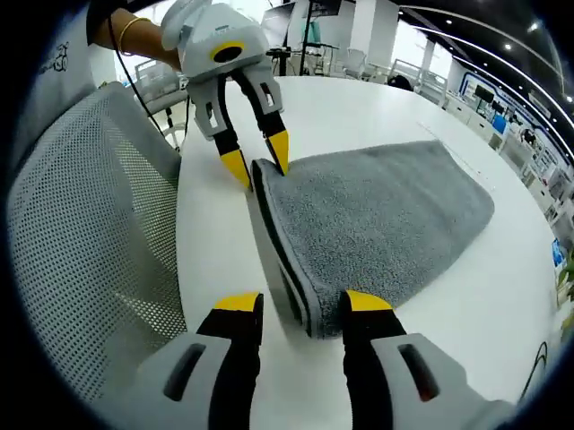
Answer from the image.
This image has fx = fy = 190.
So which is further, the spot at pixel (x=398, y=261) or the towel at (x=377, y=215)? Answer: It would be the towel at (x=377, y=215).
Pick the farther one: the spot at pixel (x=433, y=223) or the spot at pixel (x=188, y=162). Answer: I'd go with the spot at pixel (x=188, y=162).
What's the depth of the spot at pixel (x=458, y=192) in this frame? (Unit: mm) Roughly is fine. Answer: Estimated at 204 millimeters.
